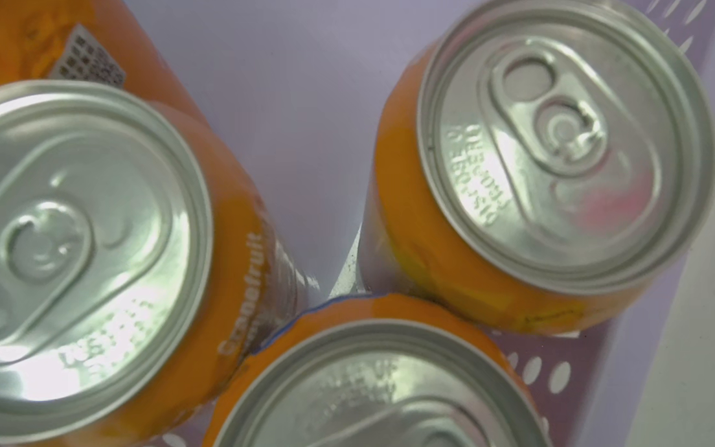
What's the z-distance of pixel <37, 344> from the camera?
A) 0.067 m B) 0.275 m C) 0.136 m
A
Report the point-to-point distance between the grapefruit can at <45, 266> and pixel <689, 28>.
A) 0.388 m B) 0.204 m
B
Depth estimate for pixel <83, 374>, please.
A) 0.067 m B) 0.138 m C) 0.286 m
A
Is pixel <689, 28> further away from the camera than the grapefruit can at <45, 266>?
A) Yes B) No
A
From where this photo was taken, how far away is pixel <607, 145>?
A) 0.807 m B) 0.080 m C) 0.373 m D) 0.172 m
B
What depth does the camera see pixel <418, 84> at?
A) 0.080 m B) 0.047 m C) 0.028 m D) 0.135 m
A
